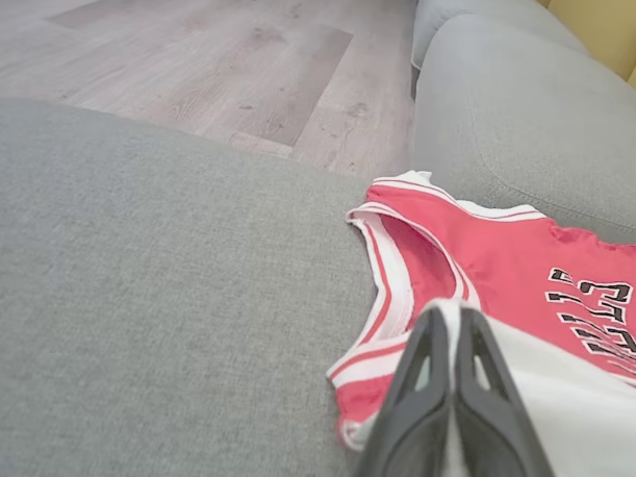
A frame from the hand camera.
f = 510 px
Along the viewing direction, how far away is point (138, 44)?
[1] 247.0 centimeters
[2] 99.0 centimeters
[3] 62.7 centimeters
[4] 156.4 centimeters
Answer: 4
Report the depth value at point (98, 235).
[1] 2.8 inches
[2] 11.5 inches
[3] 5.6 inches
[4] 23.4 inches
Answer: 2
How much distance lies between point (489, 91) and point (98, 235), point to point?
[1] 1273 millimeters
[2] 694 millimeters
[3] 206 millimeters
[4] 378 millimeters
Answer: 2
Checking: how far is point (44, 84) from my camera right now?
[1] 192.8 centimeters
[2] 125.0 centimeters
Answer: 2
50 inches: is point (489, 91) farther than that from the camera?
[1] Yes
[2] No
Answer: 2
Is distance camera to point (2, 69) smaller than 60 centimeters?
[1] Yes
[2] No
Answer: 2
